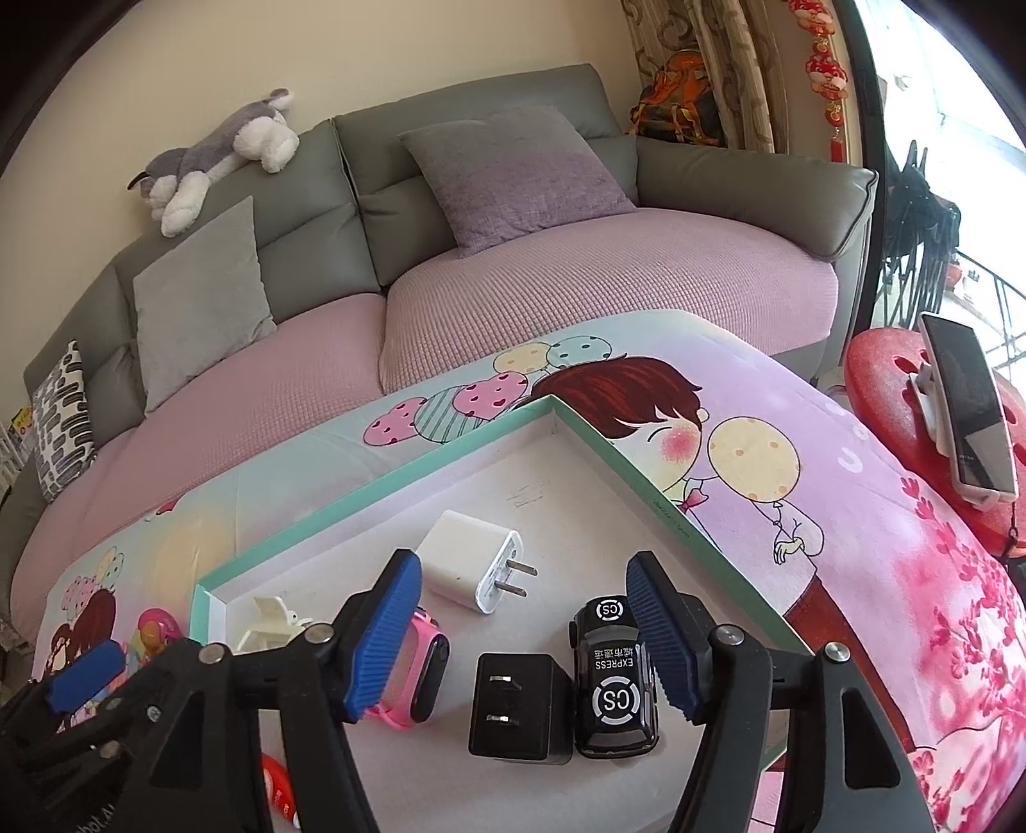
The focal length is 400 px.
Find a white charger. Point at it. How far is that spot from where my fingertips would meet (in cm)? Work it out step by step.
Where the fingertips would meet: pixel (523, 561), depth ≈ 12.9 cm
White charger: pixel (470, 569), depth ≈ 17.7 cm
Ahead = object depth - fingertip depth = 17.7 - 12.9 = 4.8 cm
Right of the fingertips ≈ -2.4 cm
Down from the fingertips ≈ 1.8 cm
Straight-line distance = sqrt(ahead^2 + right^2 + down^2) = sqrt(4.8^2 + (-2.4)^2 + 1.8^2) = 5.7 cm
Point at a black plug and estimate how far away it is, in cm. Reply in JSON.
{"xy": [518, 708], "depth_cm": 10.7}
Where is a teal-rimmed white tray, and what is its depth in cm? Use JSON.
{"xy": [637, 482], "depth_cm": 19.8}
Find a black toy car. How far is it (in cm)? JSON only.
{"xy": [612, 685], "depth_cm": 12.3}
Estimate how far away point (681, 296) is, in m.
0.450
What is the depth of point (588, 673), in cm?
13.1
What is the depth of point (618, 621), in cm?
15.0
